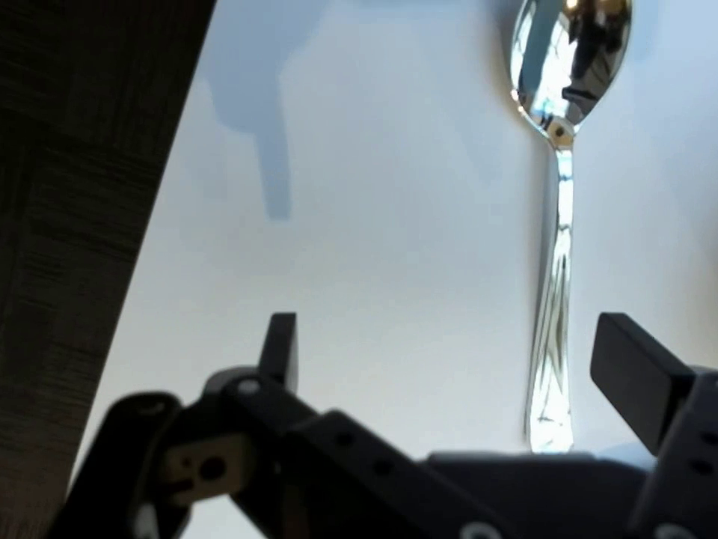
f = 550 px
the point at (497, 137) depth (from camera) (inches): 7.1
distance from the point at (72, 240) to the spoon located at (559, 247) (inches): 29.5
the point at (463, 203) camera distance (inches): 7.4
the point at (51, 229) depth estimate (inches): 30.0
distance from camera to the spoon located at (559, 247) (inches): 7.6
